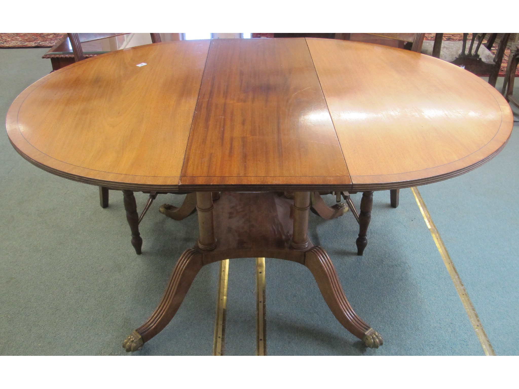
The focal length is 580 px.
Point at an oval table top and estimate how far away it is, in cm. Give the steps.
Pixel: (260, 117)
Edge pixels: (6, 121), (511, 117)
Apparent size = sqrt((511 - 6)**2 + (121 - 117)**2) = 505 px
True size ~ 156.7 cm
Distance = focal length * true size / apparent size = 580 * 156.7 / 505 = 180.0 cm
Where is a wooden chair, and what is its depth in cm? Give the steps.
Pixel: (81, 56)
Edge pixels: (95, 34), (106, 207)
Apparent size = sqrt((106 - 95)**2 + (207 - 34)**2) = 173 px
True size ~ 76.6 cm
Distance = focal length * true size / apparent size = 580 * 76.6 / 173 = 256.8 cm
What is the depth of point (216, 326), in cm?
207.2
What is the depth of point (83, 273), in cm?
227.9
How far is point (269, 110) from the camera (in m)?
1.829
